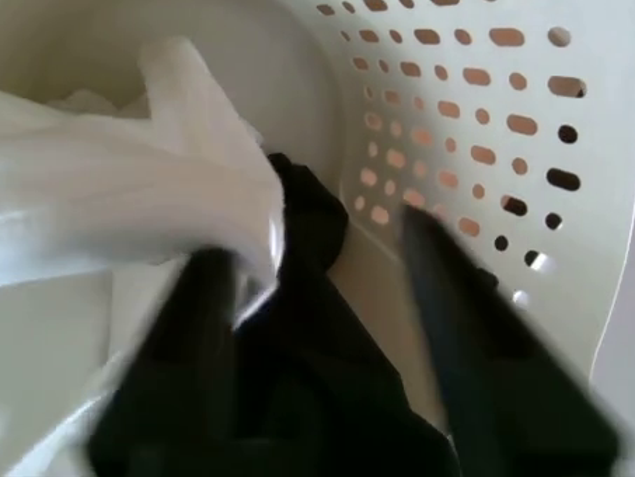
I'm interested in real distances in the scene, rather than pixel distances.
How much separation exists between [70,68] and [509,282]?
42.2 cm

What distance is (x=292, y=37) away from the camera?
0.443 meters

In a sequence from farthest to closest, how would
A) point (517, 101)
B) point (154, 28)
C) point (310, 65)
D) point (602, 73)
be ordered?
point (310, 65), point (154, 28), point (517, 101), point (602, 73)

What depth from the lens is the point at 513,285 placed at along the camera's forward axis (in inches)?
15.57

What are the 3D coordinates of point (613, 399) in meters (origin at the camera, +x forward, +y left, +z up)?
(0.634, -0.399, -0.217)

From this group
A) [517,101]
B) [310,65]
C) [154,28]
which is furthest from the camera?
[310,65]

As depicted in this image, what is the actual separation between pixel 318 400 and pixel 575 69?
10.23 inches

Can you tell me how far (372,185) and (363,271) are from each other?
96 mm

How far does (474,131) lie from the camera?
385 millimetres

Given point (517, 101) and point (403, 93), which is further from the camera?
point (403, 93)

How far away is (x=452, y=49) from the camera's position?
13.42 inches

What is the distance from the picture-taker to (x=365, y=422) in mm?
293

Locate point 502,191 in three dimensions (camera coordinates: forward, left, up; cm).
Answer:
(39.0, -15.5, 3.9)

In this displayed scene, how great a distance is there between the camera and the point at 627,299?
0.653 metres

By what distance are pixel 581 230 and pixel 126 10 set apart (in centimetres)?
40.9

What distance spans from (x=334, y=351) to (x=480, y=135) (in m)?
0.212

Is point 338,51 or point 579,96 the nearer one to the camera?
point 579,96

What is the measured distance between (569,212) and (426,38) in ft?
0.554

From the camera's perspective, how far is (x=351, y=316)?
361 millimetres

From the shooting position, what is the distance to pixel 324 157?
53.0 centimetres

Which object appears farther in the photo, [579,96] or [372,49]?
[372,49]

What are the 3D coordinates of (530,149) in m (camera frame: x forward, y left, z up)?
(0.350, -0.160, 0.067)

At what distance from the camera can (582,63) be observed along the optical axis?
27.6cm
